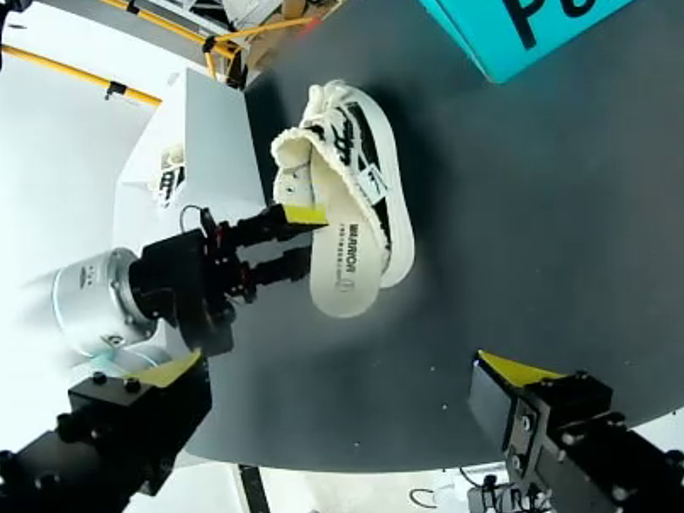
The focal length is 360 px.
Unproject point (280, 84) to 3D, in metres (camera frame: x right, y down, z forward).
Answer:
(-0.108, -0.302, 0.571)

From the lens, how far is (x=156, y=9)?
167.2cm

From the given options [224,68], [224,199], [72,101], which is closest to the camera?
[224,199]

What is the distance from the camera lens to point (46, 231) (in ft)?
3.92

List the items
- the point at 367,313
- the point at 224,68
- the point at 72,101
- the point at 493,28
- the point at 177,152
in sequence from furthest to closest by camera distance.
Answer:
the point at 224,68
the point at 72,101
the point at 177,152
the point at 367,313
the point at 493,28

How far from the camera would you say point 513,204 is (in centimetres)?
30.2

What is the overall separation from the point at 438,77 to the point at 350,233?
220 mm

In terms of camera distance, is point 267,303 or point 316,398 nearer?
point 316,398

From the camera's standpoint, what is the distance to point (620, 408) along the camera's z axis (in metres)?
0.21

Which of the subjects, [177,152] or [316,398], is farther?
[177,152]

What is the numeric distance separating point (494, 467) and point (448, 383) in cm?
75.3

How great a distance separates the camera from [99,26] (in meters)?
1.38

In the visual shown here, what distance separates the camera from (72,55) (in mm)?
1373

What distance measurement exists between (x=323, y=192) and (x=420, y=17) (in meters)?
0.29

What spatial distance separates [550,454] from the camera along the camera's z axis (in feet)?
0.18

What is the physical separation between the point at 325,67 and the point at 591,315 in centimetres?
49.2

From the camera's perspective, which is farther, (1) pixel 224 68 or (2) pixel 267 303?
(1) pixel 224 68

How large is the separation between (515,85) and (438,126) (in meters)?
0.10

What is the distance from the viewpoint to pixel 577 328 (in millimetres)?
250

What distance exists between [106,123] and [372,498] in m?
2.21

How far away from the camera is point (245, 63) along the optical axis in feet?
6.88

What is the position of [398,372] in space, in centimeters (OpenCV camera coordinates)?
(5.8, 12.2, 35.8)

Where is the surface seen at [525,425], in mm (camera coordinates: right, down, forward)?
(43, 41, 71)
